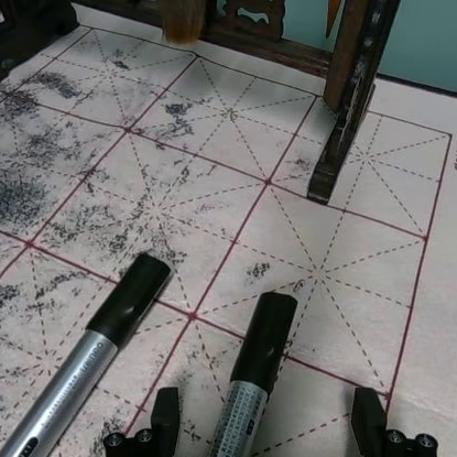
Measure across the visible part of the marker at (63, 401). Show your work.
Physical size ≈ 1.6 cm
Edges: (45, 388), (77, 411)
Size in pixels = sqrt((77 - 45)^2 + (411 - 388)^2) = 39 px
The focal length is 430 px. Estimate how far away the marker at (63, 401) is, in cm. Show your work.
Depth = focal length * physical size / size in pixels = 430 * 1.6 / 39 = 17.6 cm
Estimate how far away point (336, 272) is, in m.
0.23
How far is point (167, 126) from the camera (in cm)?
28.8
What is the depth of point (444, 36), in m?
0.31
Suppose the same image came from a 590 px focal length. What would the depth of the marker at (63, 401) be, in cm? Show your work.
Depth = focal length * physical size / size in pixels = 590 * 1.6 / 39 = 24.2 cm
